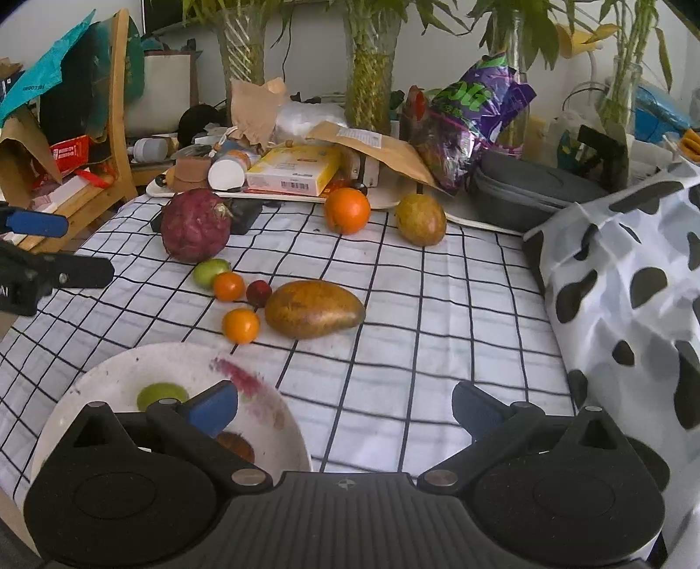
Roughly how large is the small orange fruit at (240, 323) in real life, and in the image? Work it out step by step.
Real size ≈ 2.9 cm
Edge pixels: (240, 307), (240, 344)
Size in the image = 344 - 307 = 37 px
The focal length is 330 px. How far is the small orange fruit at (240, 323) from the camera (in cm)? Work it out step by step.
Distance from the camera = focal length × real size / size in the image = 330 × 2.9 / 37 = 25.9 cm
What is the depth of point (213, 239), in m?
0.306
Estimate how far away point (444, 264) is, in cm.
33.2
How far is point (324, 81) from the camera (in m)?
0.872
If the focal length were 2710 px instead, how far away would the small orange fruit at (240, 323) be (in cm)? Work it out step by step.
Distance from the camera = focal length × real size / size in the image = 2710 × 2.9 / 37 = 212.4 cm
